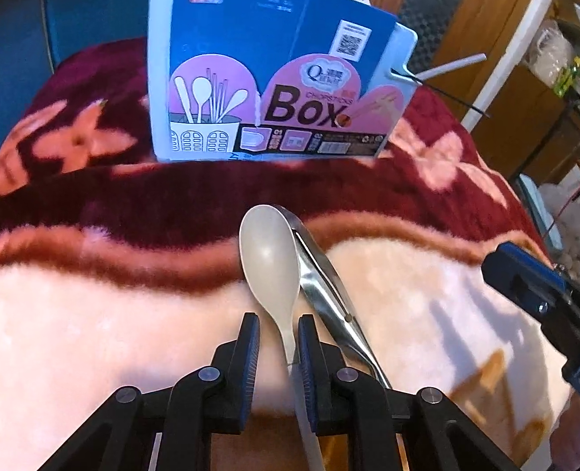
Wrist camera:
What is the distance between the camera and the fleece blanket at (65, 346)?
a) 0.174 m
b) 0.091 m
b
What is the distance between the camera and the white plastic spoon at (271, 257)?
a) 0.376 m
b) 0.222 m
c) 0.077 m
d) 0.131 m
d
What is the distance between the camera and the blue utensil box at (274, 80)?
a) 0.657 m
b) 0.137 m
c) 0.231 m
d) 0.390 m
b
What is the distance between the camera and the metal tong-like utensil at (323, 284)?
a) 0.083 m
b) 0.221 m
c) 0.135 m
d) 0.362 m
c
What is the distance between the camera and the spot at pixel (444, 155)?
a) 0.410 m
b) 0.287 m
b
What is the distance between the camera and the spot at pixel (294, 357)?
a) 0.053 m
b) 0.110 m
b
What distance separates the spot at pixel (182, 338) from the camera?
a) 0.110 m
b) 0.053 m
a
